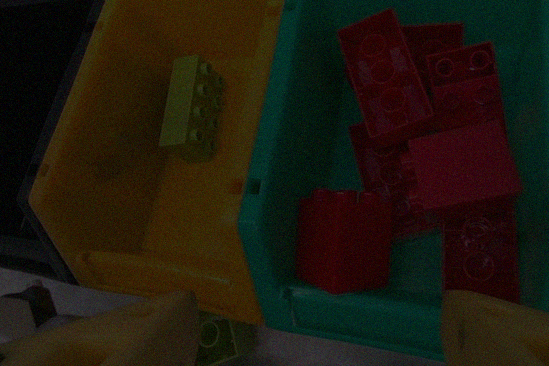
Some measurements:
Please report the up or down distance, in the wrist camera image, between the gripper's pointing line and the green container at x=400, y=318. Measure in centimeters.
Offset is 5.8 centimetres down.
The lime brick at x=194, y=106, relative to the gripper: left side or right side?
It's left for the lime brick at x=194, y=106.
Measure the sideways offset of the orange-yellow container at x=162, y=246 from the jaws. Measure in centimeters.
Approximately 9.9 centimetres left.
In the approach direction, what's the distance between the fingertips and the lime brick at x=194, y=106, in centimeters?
Roughly 17.6 centimetres.
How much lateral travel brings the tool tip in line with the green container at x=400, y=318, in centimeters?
I'd say 3.3 centimetres right.
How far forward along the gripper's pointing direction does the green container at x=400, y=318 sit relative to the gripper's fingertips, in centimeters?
5.2 centimetres.
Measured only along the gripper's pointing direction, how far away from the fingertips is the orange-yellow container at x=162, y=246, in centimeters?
I'd say 14.1 centimetres.
